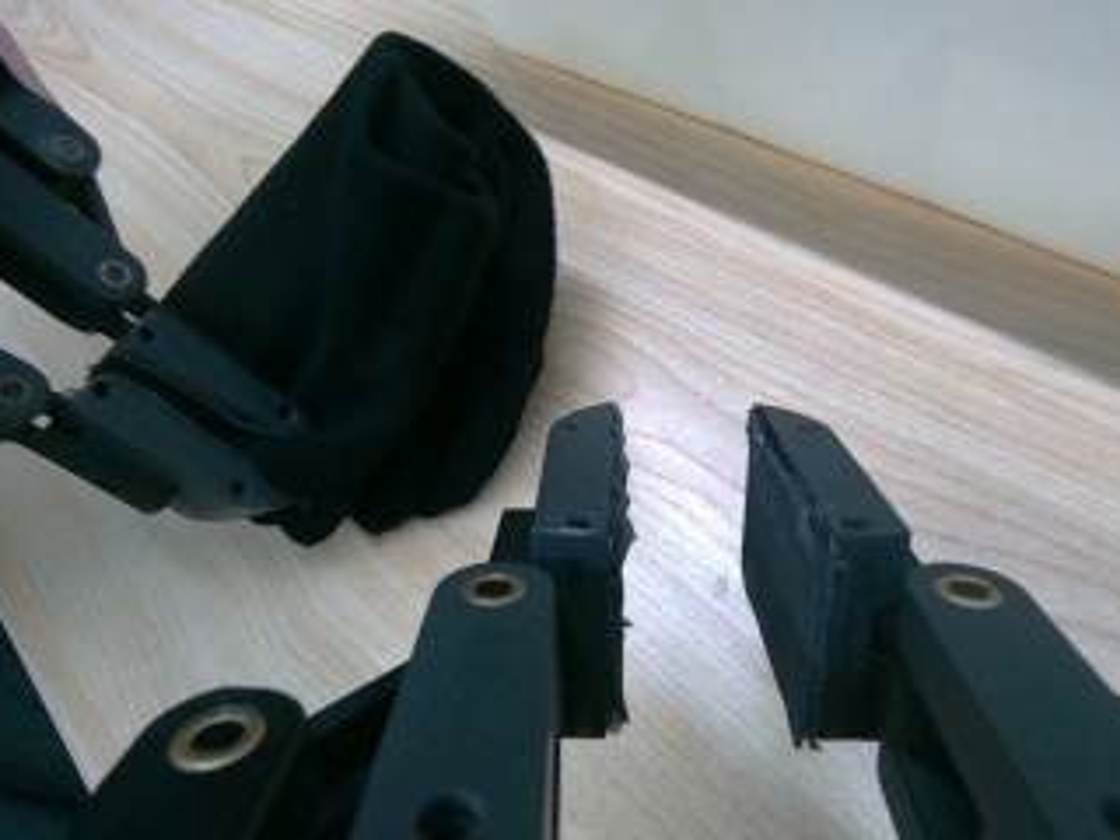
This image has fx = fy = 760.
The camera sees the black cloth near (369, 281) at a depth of 139 mm.
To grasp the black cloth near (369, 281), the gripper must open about 81 mm.
